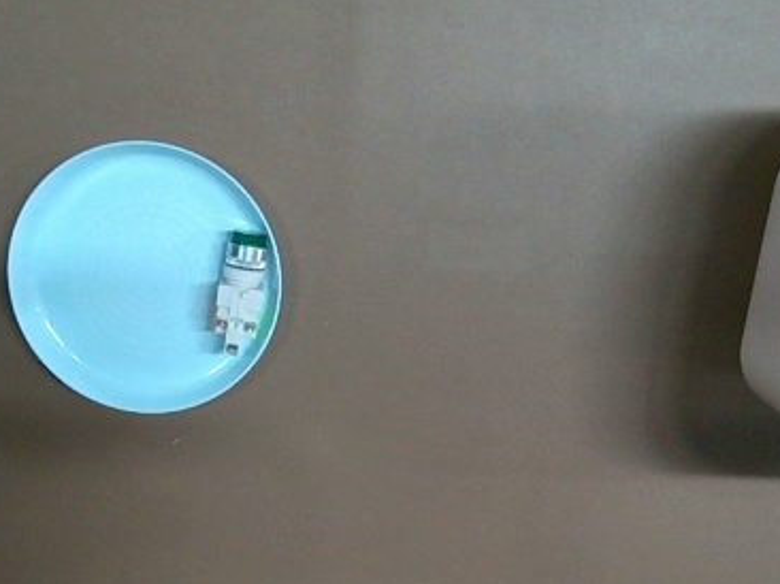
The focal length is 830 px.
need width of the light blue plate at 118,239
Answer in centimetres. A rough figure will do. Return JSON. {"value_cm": 18}
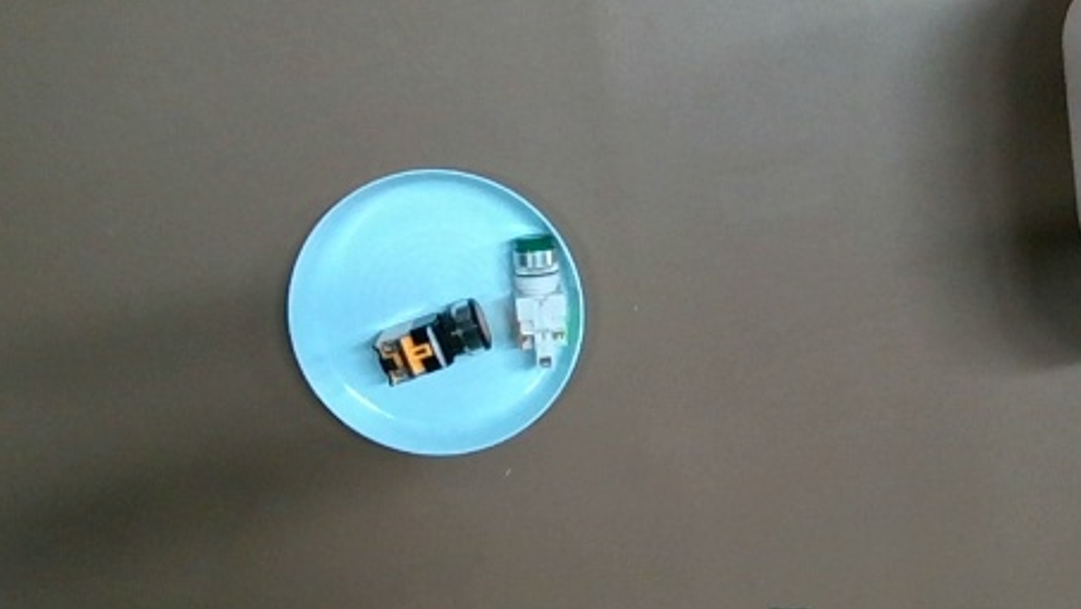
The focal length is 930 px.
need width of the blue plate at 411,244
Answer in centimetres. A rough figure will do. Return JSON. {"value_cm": 19}
